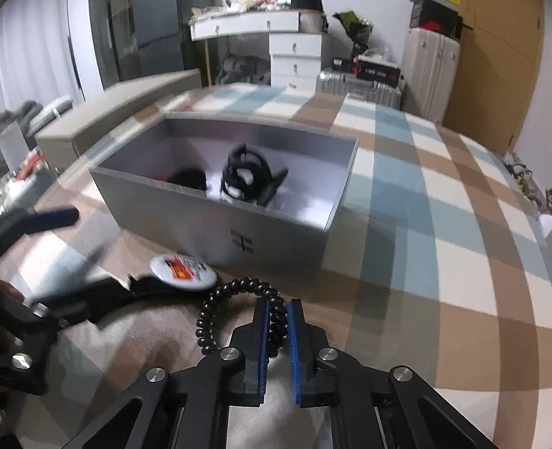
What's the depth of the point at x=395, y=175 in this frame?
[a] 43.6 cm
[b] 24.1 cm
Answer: [b] 24.1 cm
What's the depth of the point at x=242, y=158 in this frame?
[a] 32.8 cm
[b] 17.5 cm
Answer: [b] 17.5 cm
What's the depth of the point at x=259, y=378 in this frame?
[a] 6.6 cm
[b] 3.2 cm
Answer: [a] 6.6 cm
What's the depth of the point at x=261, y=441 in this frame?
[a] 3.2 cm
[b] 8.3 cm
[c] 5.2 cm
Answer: [b] 8.3 cm
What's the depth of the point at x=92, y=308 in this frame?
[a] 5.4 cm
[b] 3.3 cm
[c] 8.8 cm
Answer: [c] 8.8 cm
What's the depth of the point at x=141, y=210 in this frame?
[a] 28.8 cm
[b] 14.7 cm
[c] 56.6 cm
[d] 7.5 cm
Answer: [b] 14.7 cm
